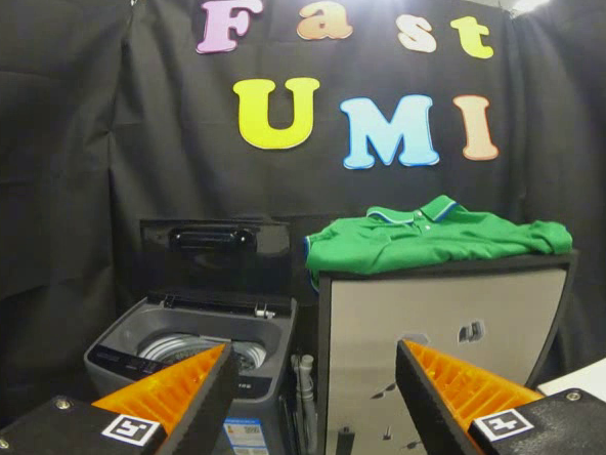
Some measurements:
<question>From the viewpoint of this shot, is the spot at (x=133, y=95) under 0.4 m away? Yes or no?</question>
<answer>No</answer>
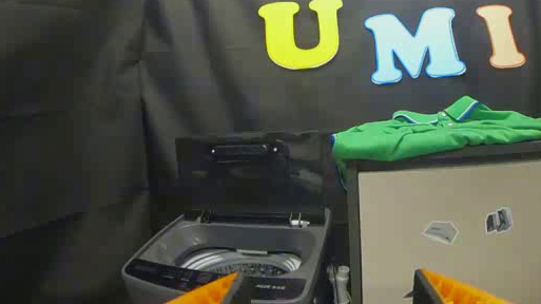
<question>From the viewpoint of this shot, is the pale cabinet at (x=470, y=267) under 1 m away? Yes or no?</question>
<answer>Yes</answer>
